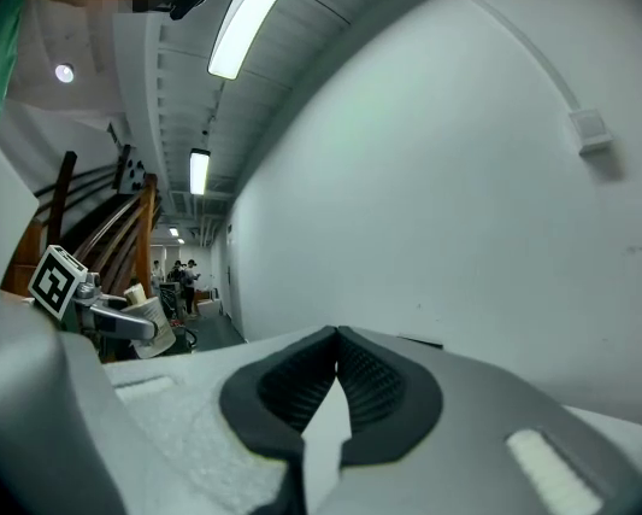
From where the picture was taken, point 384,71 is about 0.509 m away.
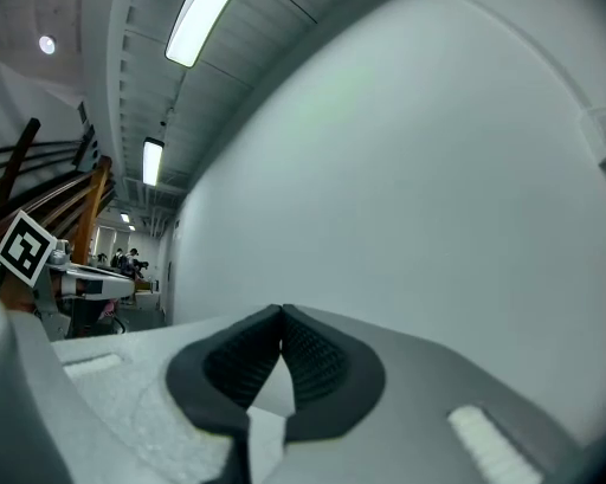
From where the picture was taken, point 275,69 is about 0.910 m away.
